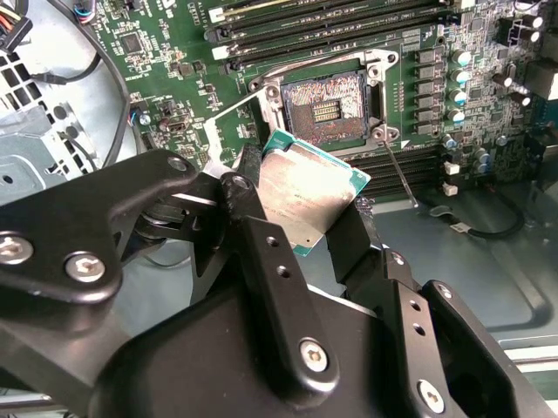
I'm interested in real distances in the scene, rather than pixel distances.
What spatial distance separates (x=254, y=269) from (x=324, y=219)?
73 mm

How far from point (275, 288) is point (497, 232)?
23.1 cm

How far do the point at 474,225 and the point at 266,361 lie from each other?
24.5 centimetres

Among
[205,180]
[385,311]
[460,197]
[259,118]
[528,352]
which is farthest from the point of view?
[460,197]

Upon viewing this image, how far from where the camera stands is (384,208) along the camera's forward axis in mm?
299

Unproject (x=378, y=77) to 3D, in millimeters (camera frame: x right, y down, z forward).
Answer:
(69, -89, 234)

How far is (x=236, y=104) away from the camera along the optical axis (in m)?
0.24

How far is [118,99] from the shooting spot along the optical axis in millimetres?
260

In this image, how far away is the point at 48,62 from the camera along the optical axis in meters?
0.24

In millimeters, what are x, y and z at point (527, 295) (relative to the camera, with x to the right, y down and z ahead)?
(150, 53, 205)

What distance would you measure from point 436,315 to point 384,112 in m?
0.18

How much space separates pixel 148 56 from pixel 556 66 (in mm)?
261

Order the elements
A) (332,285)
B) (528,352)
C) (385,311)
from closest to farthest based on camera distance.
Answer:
(385,311), (528,352), (332,285)

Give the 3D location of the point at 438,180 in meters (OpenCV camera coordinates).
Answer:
(0.131, -0.022, 0.282)

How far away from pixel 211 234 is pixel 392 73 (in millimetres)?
188

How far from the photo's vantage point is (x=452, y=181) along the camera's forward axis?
0.27 m

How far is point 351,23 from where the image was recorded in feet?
0.71

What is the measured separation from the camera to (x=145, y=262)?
303 mm

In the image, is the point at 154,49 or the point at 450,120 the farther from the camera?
the point at 450,120

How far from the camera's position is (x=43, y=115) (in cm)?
19.9

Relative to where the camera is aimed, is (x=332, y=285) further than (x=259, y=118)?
No

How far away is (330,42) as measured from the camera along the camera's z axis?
0.734 feet

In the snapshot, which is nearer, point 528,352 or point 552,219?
point 528,352
